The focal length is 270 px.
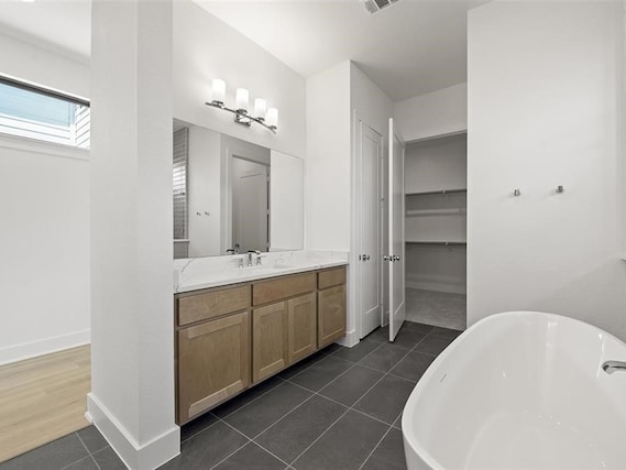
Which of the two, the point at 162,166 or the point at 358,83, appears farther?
the point at 358,83

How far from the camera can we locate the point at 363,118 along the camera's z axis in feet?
9.60

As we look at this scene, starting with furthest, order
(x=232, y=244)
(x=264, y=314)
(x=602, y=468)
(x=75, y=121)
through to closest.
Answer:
(x=75, y=121), (x=232, y=244), (x=264, y=314), (x=602, y=468)

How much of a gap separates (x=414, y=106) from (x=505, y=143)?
6.13 ft

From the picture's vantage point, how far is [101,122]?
1.52 meters

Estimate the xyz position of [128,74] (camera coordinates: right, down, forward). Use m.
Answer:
(-0.85, -0.75, 1.31)

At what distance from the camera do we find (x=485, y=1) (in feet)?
6.49

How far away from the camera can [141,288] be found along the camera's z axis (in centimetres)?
126

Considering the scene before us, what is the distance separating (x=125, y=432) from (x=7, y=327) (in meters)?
1.95

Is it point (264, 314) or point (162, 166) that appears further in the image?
point (264, 314)

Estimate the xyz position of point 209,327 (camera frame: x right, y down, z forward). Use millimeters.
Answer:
(-571, 517, 1555)

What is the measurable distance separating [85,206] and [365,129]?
9.68ft

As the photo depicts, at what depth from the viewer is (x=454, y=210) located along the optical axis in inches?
181

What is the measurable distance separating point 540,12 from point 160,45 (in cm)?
246

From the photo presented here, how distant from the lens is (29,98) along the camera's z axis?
2.56m

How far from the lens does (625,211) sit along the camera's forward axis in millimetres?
1617

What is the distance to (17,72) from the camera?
239 centimetres

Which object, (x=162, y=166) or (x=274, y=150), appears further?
(x=274, y=150)

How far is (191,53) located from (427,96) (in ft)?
9.02

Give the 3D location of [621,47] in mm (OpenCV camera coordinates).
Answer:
(1933, -1171, 1620)

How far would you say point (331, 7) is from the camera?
2.07 metres

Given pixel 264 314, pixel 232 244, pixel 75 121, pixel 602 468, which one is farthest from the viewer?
pixel 75 121

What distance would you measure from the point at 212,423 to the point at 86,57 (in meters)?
3.35
